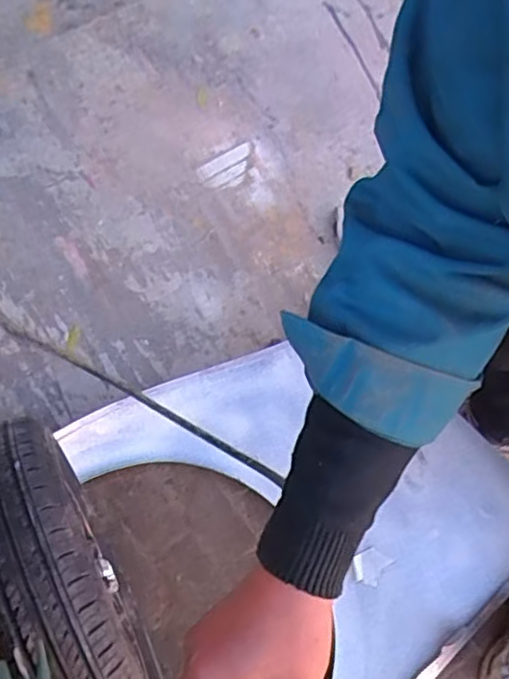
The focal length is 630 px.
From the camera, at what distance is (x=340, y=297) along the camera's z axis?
0.413 meters

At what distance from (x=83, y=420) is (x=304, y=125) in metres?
0.877

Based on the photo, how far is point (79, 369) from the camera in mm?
1269

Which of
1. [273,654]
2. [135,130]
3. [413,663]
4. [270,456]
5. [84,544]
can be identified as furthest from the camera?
[135,130]

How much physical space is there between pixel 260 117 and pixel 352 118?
0.764ft

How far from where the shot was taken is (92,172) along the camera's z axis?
140.4 centimetres

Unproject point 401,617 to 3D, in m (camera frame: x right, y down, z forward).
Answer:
(0.274, 0.518, 1.148)

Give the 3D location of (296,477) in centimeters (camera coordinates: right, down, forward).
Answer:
(2.9, 9.5, 43.0)

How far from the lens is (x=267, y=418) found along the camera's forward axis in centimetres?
128.4

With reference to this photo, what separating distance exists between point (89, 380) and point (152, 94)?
67.6 centimetres

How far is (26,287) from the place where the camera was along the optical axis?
1.303 m

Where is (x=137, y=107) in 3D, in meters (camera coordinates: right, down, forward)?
(-0.265, -0.513, 1.468)

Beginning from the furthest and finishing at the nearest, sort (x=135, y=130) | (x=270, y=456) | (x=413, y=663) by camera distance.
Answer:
(x=135, y=130)
(x=270, y=456)
(x=413, y=663)

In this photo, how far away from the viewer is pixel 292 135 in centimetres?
156.1

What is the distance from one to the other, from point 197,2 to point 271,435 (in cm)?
103.8

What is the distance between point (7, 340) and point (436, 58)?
1.110m

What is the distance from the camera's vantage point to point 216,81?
153.0cm

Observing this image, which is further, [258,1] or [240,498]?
[258,1]

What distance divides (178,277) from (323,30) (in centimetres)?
76.9

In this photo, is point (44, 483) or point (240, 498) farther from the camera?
point (240, 498)

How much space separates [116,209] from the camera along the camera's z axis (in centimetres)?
139.4

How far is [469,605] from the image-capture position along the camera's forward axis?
45.70 inches

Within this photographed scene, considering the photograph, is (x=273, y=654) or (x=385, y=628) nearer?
(x=273, y=654)
